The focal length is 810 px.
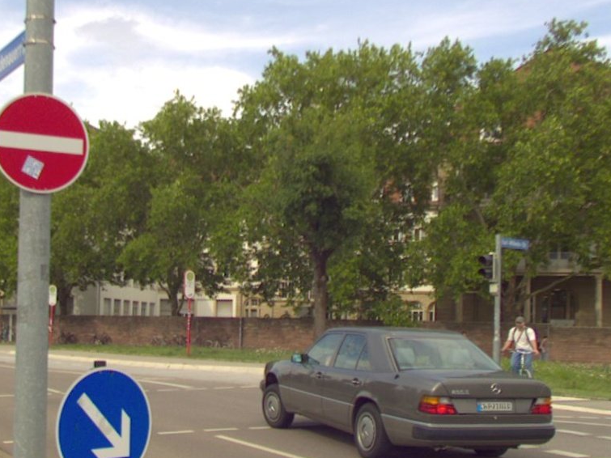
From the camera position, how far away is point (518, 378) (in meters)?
7.87

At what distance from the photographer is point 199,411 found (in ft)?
42.2

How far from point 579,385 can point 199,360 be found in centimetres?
2496

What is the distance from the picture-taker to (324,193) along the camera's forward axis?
3075 cm

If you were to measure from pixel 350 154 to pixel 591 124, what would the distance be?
1959 cm

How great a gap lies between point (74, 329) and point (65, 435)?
52.2 m

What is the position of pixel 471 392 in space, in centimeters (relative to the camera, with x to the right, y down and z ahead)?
(148, 145, 751)

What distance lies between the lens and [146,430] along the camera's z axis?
1069 centimetres

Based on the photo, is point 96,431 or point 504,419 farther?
point 96,431

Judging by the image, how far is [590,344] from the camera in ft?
156

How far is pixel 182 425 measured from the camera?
11397 millimetres

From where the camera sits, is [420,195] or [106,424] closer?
[106,424]

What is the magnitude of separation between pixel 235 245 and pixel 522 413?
41383mm

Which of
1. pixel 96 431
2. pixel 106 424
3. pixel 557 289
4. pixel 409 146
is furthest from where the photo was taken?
pixel 557 289

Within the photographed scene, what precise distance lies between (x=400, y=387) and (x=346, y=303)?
38948 millimetres

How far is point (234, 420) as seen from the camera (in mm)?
12179

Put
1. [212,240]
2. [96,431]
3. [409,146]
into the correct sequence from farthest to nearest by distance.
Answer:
[409,146], [212,240], [96,431]

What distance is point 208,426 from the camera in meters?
11.1

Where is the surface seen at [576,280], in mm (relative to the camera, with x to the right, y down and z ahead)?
(18857, 3688, 60329)

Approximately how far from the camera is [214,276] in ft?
189

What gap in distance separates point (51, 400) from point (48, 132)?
421 inches

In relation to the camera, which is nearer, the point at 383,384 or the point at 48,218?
the point at 383,384

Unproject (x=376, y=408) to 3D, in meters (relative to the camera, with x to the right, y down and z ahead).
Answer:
(0.74, 1.86, 8.68)
